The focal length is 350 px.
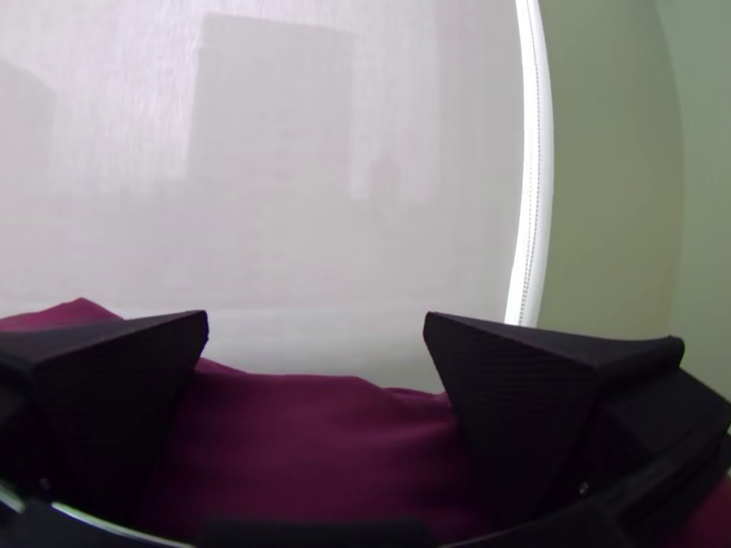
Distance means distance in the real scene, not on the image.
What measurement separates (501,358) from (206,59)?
0.315 m

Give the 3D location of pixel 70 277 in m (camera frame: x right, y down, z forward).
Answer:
(-0.272, 0.013, 0.240)

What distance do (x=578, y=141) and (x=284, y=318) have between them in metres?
0.412

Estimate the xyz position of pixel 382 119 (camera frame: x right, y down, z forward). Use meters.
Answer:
(0.019, -0.144, 0.304)

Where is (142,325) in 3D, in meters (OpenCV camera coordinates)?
(-0.051, 0.013, 0.068)

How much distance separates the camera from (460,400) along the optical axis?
0.089 metres

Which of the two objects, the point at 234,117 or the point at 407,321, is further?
the point at 407,321

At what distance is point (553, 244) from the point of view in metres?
0.421

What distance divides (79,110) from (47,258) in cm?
14.5

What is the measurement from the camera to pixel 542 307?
0.442 m

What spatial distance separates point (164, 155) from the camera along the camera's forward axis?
0.250 meters

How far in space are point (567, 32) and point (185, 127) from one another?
1.606ft

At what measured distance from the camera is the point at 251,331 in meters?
0.309

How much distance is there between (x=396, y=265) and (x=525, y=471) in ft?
0.938

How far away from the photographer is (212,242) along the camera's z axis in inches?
11.04

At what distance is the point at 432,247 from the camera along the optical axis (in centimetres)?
35.5

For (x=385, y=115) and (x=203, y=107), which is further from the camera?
(x=385, y=115)

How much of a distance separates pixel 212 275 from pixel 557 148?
436mm

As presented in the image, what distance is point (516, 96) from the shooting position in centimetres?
36.4

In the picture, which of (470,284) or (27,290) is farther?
(470,284)

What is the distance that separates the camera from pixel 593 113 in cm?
34.2
